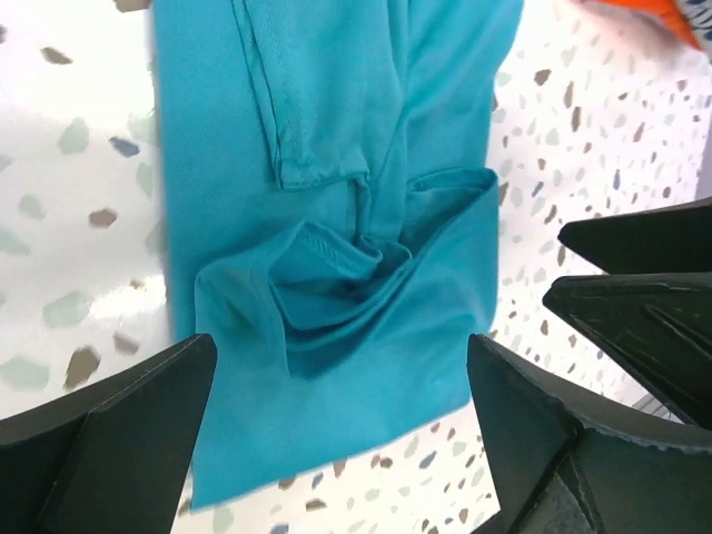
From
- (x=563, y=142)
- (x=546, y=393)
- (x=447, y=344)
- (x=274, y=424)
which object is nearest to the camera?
(x=546, y=393)

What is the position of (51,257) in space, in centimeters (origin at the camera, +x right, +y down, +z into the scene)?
(-12.8, -0.5, 17.6)

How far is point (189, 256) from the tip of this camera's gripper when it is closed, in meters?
0.10

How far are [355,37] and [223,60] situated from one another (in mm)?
66

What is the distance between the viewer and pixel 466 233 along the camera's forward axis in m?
0.28

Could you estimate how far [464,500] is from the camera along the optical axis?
408 mm

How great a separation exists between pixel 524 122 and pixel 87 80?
0.28 meters

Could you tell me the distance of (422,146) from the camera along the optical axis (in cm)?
26.4

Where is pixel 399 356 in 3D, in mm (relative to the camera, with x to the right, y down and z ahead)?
(23, 54, 275)

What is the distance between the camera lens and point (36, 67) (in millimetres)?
159

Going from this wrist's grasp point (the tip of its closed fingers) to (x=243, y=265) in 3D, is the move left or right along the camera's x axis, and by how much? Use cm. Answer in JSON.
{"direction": "left", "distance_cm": 4.3}

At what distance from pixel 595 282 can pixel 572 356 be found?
1.083 feet

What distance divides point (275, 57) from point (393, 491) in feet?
1.04

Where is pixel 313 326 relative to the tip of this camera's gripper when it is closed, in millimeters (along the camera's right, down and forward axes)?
(-19, 6, 88)

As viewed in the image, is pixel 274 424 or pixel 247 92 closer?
pixel 247 92

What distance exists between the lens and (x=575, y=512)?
0.247 ft

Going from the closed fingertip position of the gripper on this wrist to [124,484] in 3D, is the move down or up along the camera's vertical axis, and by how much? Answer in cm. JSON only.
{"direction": "down", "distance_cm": 2.1}

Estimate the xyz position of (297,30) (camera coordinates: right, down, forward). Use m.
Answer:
(-0.030, -0.111, 0.199)

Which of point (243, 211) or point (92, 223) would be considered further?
point (243, 211)

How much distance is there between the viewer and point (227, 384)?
21.7cm

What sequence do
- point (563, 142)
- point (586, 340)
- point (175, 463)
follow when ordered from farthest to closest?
point (586, 340)
point (563, 142)
point (175, 463)

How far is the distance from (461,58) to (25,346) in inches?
10.14

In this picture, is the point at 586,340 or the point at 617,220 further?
the point at 586,340

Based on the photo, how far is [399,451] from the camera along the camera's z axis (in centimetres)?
33.6

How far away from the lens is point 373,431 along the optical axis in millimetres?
281

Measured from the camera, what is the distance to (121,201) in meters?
0.19

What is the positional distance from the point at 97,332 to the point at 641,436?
0.21 metres
